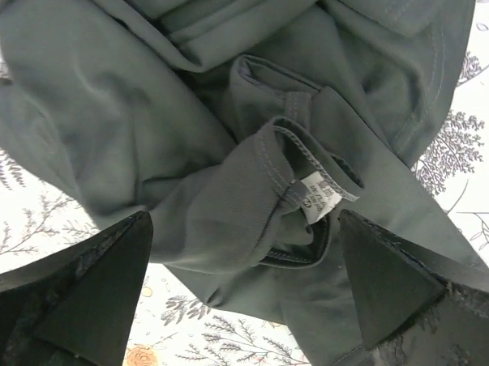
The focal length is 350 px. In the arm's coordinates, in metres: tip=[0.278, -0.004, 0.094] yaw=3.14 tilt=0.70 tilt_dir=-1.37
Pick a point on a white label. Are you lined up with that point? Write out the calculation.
White label: pixel (323, 197)
Spot straight below the gripper: (251, 207)
Offset right in the picture ~ 0.034 m
Offset up in the picture ~ -0.001 m
Picture right, in the arm's axes = (cos(yaw), sin(yaw)) = (cos(3.14), sin(3.14)) = (-1.000, 0.002)
Picture up, in the arm's axes = (-sin(yaw), cos(yaw)) = (-0.002, -1.000)
Move = offset right * picture right + offset up * picture up = 0.034 * (-1.000, 0.002) + (-0.001) * (-0.002, -1.000) = (-0.034, 0.001) m
New position = tip + move = (0.278, -0.004) + (-0.034, 0.001) = (0.244, -0.003) m
Distance to move = sqrt((-0.034)**2 + 0.001**2) = 0.034 m
Lined up (within 0.02 m)? 0.034 >= 0.02, so no
